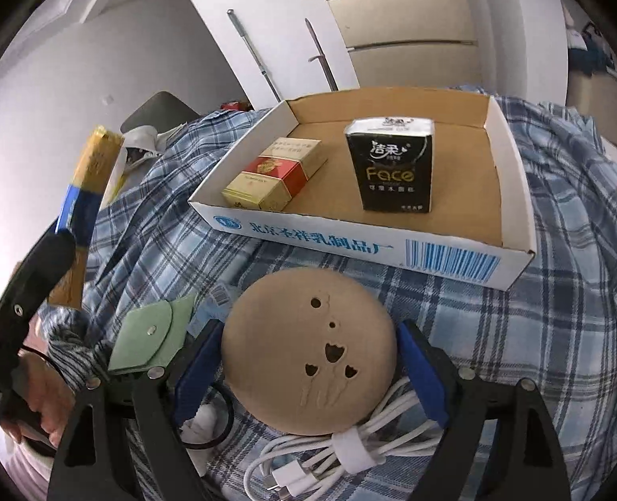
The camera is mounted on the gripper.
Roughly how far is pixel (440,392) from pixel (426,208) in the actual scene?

About 11.9 cm apart.

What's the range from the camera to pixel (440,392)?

That's 6.2 cm.

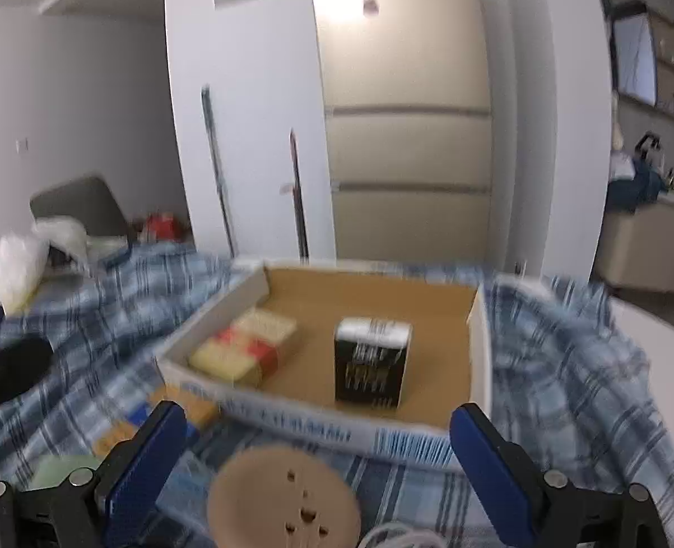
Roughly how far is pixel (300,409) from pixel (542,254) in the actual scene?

About 125.4 cm apart.

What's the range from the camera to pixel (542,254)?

That's 114.6 cm.

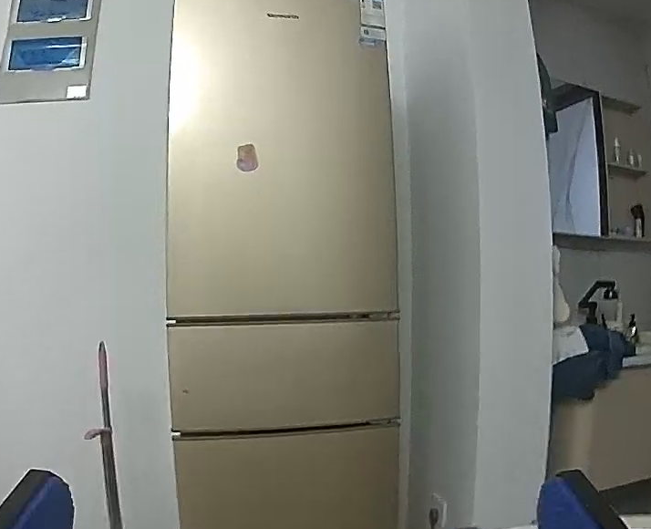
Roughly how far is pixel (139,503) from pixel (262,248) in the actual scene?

About 97.5 cm apart.

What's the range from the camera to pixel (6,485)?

That's 148.2 cm.

